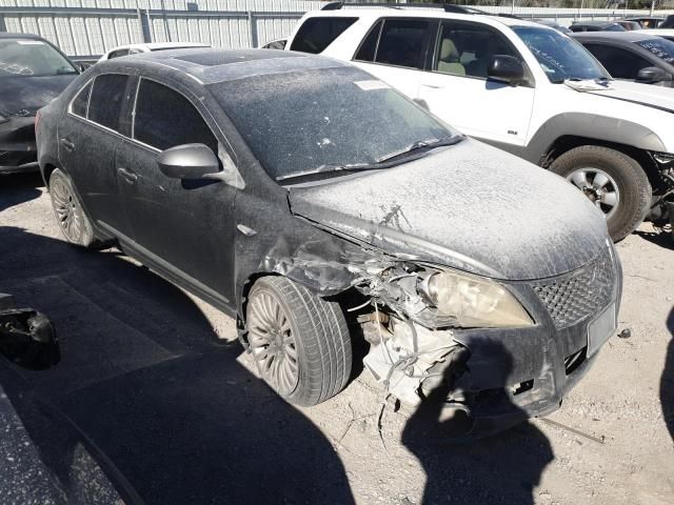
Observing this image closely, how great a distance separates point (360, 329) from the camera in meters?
2.97

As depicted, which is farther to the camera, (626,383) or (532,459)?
(626,383)

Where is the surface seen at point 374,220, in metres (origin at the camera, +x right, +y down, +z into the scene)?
(0.18, -0.15, 2.51)

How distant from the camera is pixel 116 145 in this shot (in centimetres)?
367

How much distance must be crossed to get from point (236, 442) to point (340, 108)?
2.04 metres

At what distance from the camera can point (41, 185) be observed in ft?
22.8

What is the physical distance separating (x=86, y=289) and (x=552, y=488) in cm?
353

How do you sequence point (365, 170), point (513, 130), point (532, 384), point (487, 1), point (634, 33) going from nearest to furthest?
point (532, 384) < point (365, 170) < point (513, 130) < point (634, 33) < point (487, 1)

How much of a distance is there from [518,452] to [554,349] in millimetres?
652

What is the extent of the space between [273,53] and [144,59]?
916 millimetres

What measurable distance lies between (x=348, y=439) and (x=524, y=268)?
125 centimetres

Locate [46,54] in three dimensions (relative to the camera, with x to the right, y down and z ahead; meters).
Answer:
(-4.34, -2.97, 7.90)

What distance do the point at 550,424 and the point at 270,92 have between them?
2481mm

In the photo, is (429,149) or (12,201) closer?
(429,149)

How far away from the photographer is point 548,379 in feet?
7.80

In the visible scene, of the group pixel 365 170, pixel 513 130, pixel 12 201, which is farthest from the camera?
pixel 12 201

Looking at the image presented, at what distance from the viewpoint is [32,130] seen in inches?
251

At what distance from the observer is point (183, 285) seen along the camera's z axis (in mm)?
3520

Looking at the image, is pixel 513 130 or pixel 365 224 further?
pixel 513 130

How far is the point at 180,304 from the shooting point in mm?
3959

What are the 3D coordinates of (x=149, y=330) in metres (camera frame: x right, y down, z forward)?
(-1.29, 0.54, 3.62)

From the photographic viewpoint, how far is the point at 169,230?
338 centimetres

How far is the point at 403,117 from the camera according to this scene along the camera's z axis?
3.59 meters
